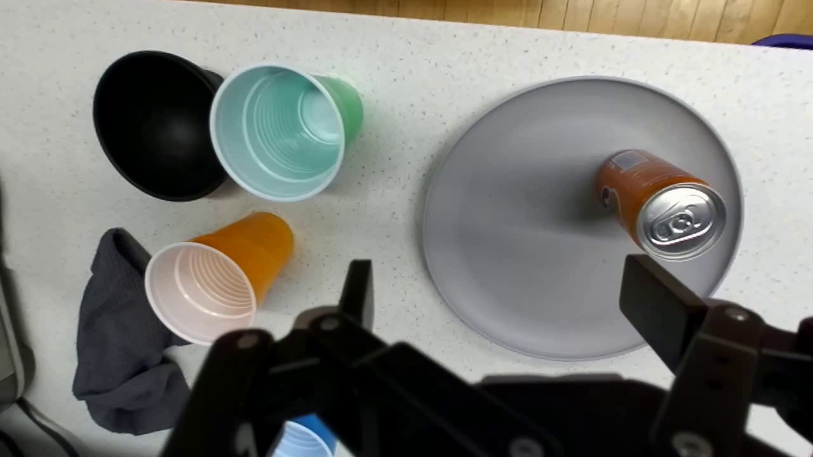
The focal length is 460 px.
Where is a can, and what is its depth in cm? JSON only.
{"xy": [664, 204], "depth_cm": 29.3}
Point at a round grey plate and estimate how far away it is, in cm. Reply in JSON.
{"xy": [526, 246], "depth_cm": 42.9}
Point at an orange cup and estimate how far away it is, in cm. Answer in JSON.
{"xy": [210, 275], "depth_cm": 42.5}
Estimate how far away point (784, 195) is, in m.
0.382
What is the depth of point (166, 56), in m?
0.354
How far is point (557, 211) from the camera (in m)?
0.412
